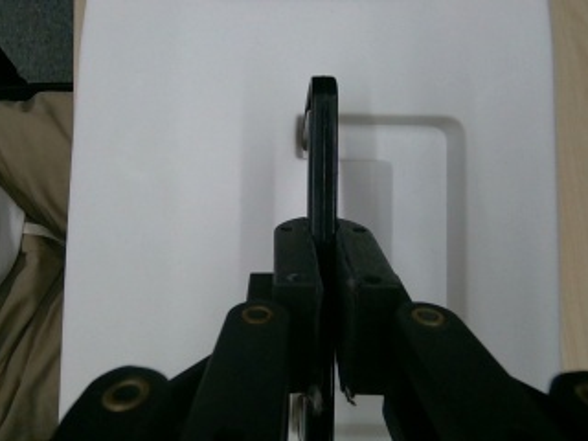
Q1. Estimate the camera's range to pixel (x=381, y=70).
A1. around 132 mm

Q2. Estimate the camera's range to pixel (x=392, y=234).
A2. around 137 mm

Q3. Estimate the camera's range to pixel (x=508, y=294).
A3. around 135 mm

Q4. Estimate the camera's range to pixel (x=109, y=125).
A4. around 138 mm

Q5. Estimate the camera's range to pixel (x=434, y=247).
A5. around 137 mm

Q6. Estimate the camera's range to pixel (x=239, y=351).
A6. around 63 mm

